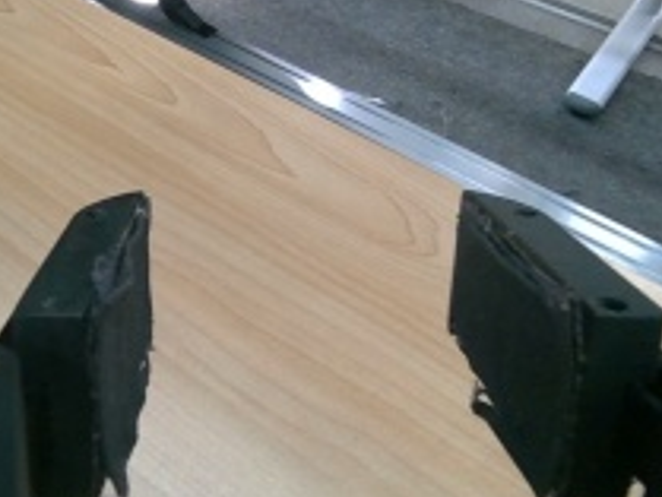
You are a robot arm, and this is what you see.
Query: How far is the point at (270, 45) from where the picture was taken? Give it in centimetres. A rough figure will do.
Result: About 137 cm from the camera.
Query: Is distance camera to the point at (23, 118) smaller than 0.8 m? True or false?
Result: True.
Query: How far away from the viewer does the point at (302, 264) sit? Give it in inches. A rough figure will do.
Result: That's 13 in.
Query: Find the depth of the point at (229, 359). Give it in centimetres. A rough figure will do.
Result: It's about 30 cm away.
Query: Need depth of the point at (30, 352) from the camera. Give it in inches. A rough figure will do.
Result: 3 in.
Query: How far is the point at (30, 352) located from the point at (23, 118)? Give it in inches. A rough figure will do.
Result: Estimated: 13 in.
